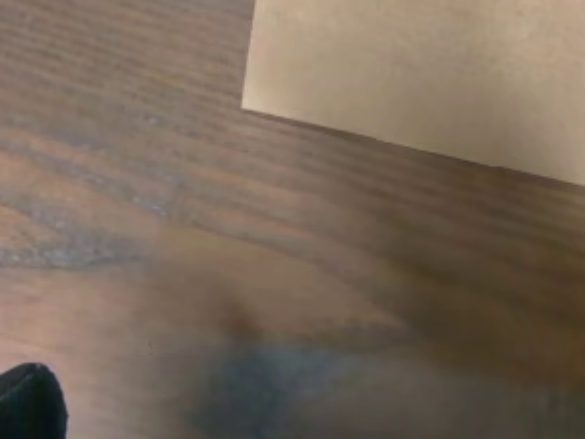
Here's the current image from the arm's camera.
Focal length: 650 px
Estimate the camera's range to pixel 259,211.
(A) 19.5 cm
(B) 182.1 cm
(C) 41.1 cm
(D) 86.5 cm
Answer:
(A) 19.5 cm
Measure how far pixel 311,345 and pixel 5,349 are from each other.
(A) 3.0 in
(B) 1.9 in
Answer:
(A) 3.0 in
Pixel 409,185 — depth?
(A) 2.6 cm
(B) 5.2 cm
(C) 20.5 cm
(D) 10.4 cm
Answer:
(C) 20.5 cm
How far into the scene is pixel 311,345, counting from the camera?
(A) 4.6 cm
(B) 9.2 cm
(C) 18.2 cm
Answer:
(C) 18.2 cm
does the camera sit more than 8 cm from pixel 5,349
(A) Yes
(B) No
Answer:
(A) Yes
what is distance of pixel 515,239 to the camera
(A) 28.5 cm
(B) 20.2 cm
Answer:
(B) 20.2 cm
